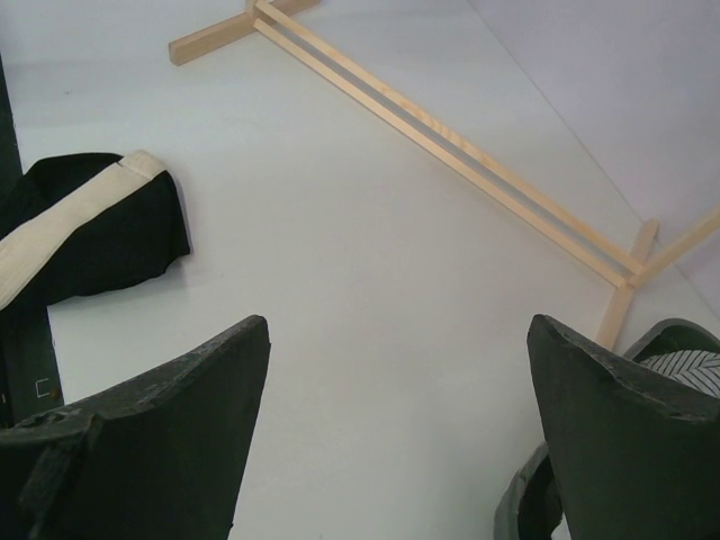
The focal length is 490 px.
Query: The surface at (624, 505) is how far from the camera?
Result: The depth is 83 mm.
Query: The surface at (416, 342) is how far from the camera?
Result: The depth is 460 mm.
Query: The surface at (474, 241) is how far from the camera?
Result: The depth is 548 mm.
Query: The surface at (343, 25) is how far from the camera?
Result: The depth is 720 mm.
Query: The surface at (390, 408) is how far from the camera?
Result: The depth is 419 mm.
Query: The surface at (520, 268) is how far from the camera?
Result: The depth is 542 mm.
